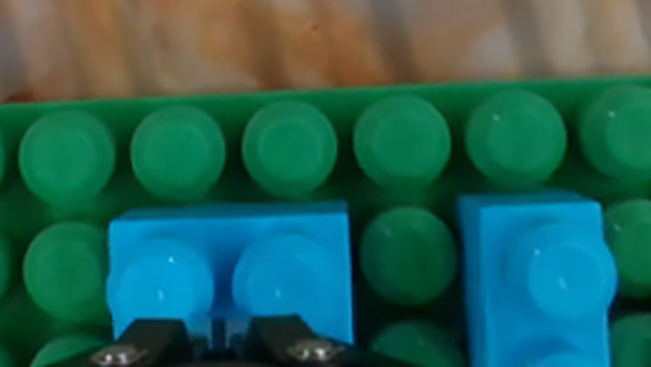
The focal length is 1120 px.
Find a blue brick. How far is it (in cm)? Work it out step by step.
Location: (220, 260)
Opposite edges: (110, 272), (350, 272)
Apparent size = 350 − 110 = 240 px
Physical size ≈ 6.2 cm
Distance from the camera = focal length × physical size / apparent size = 1120 × 6.2 / 240 = 28.9 cm
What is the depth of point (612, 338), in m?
0.315
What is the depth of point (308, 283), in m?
0.283
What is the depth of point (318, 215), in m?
0.302
